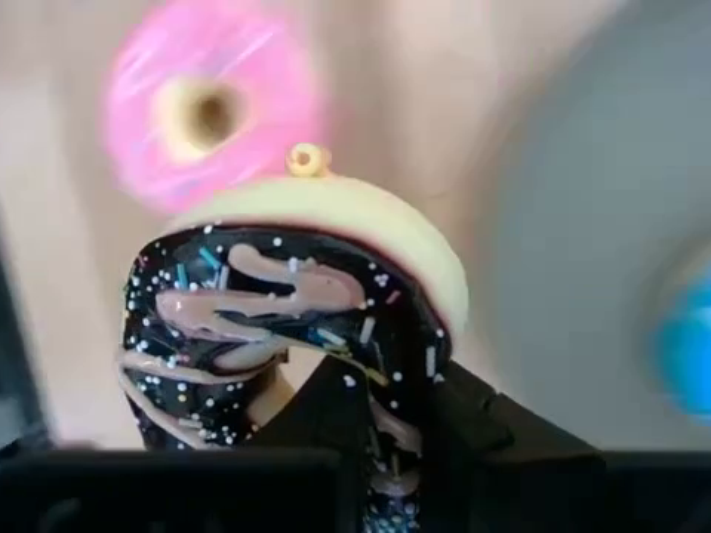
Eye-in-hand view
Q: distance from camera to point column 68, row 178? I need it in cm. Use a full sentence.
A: The distance from the camera to point column 68, row 178 comes out to 20.4 centimetres.
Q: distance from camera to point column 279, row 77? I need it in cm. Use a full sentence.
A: The distance from the camera to point column 279, row 77 comes out to 16.1 centimetres.
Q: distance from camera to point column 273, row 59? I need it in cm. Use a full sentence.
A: The distance from the camera to point column 273, row 59 comes out to 15.9 centimetres.
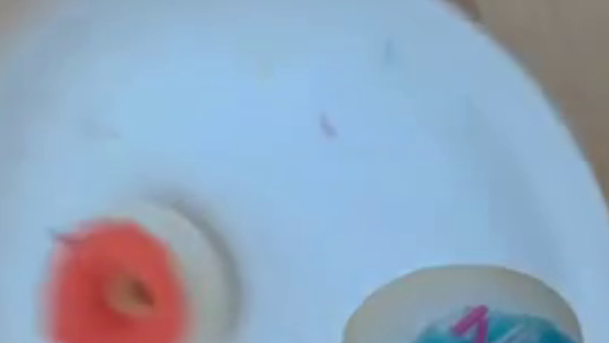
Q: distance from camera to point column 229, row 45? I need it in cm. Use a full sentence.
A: The distance from the camera to point column 229, row 45 comes out to 19.5 centimetres.
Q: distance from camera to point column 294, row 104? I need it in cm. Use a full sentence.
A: The distance from the camera to point column 294, row 104 comes out to 19.0 centimetres.
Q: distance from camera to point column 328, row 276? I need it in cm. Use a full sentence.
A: The distance from the camera to point column 328, row 276 comes out to 18.7 centimetres.
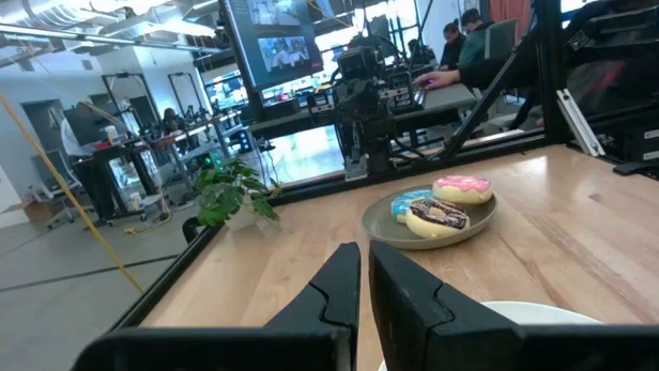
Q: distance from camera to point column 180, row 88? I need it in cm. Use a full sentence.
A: The distance from the camera to point column 180, row 88 comes out to 481.5 centimetres.
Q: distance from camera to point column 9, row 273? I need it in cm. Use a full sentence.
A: The distance from the camera to point column 9, row 273 comes out to 330.8 centimetres.
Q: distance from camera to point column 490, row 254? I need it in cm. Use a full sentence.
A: The distance from the camera to point column 490, row 254 comes out to 39.9 centimetres.
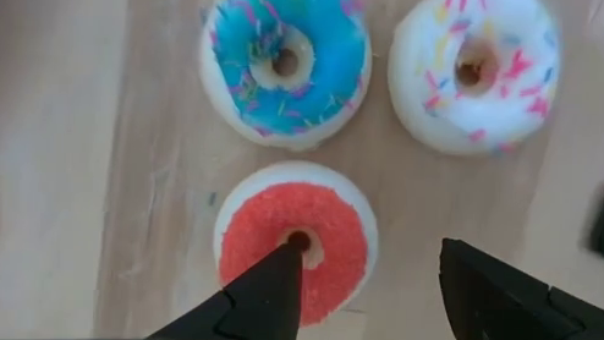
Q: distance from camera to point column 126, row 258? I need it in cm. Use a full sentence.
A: The distance from the camera to point column 126, row 258 comes out to 14.0 centimetres.
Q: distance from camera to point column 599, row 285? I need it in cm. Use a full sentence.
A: The distance from the camera to point column 599, row 285 comes out to 13.7 centimetres.
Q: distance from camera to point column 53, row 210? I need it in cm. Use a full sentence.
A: The distance from the camera to point column 53, row 210 comes out to 13.8 centimetres.
